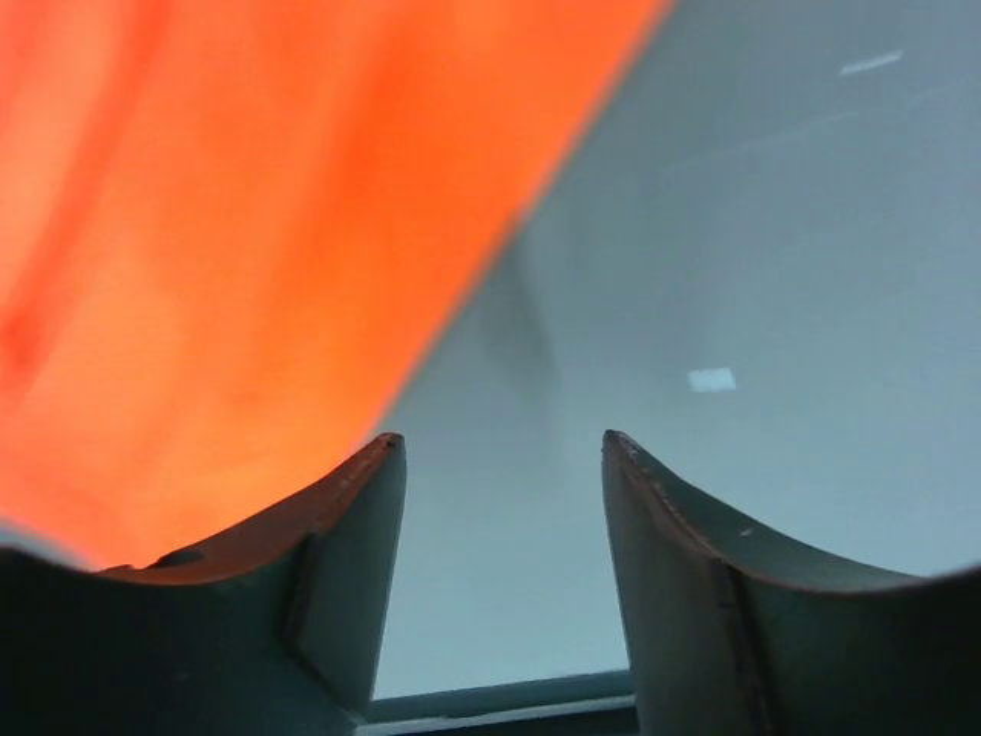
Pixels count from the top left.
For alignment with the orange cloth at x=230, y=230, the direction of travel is left.
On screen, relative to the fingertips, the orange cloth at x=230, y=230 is higher.
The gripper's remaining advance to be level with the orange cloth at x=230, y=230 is 59 millimetres.
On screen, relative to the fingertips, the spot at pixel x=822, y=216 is higher.
